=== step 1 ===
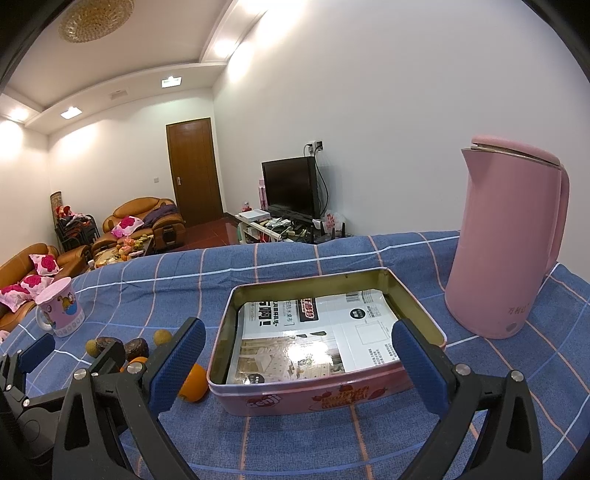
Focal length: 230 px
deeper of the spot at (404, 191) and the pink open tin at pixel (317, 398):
the spot at (404, 191)
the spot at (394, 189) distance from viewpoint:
44.6 inches
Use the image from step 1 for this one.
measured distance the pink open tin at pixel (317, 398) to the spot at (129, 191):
176.5 inches
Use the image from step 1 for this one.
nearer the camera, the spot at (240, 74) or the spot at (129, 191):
the spot at (240, 74)
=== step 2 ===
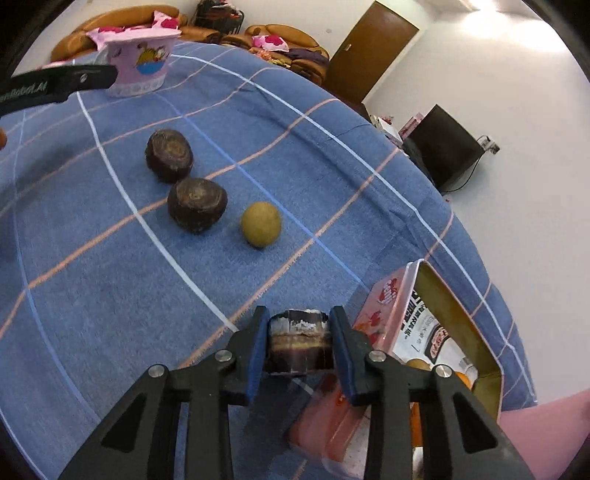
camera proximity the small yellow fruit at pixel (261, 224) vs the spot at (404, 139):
the small yellow fruit at pixel (261, 224)
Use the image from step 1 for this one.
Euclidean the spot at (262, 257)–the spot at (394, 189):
41.5 inches
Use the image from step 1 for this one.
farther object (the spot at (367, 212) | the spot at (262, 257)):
the spot at (367, 212)
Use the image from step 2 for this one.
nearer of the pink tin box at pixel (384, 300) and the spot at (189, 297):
the spot at (189, 297)
